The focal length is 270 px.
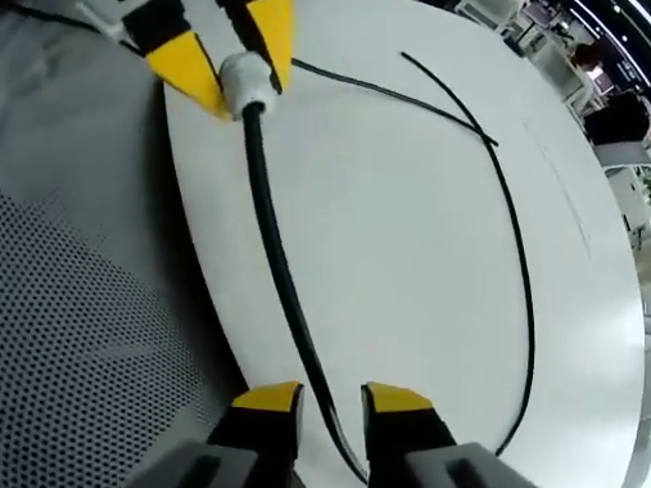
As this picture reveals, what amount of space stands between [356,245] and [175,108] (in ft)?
0.694

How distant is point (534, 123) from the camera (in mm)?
396

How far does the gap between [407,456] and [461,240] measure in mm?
222

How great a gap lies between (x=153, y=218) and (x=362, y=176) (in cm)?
17.4

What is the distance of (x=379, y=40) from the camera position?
0.324 meters

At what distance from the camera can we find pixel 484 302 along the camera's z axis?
0.725 feet

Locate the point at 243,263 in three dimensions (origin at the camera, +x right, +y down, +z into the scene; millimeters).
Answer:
(-56, 13, 181)

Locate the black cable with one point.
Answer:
(265, 212)

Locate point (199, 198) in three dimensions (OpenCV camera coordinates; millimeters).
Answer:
(-94, -36, 187)

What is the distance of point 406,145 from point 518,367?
0.260 m

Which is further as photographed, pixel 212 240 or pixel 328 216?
pixel 328 216

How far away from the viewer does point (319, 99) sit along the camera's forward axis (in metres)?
0.246

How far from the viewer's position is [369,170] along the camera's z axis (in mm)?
231

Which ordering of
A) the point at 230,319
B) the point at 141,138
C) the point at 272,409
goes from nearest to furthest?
the point at 272,409 < the point at 230,319 < the point at 141,138

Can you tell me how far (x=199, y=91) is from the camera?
83 millimetres

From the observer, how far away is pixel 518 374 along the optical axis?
207 mm

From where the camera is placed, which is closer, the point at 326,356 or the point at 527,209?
the point at 326,356

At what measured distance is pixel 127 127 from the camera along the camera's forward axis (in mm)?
191
